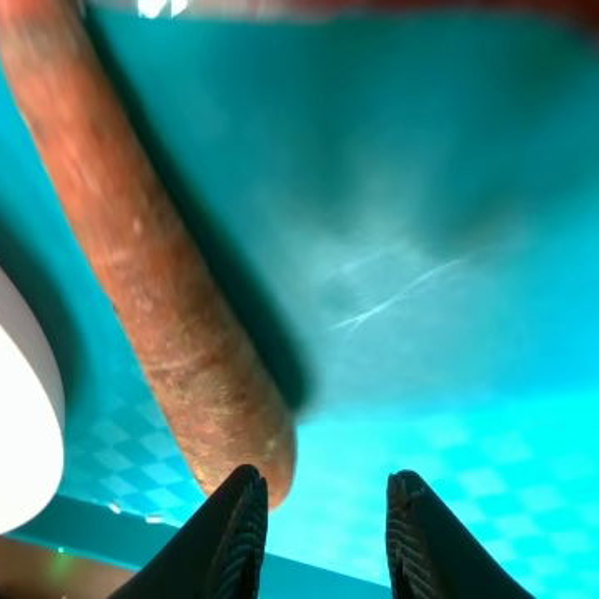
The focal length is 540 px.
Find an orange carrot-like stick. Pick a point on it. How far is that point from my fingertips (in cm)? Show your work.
Where the fingertips would meet: pixel (322, 492), depth ≈ 9.5 cm
Orange carrot-like stick: pixel (223, 408), depth ≈ 11.9 cm
Ahead = object depth - fingertip depth = 11.9 - 9.5 = 2.4 cm
Right of the fingertips ≈ -2.2 cm
Down from the fingertips ≈ -1.0 cm
Distance = √(ahead² + right² + down²) = √(2.4² + (-2.2)² + (-1.0)²) = 3.4 cm
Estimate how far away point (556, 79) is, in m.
0.087
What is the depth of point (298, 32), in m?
0.090
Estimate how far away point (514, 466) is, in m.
0.149
